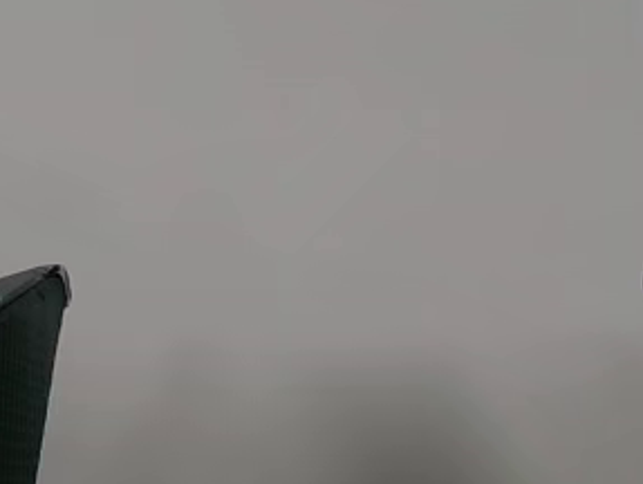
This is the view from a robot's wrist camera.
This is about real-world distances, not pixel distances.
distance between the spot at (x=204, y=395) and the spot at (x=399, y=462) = 0.031 m
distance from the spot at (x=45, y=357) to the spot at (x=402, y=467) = 0.059 m
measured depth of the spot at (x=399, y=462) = 0.132 m
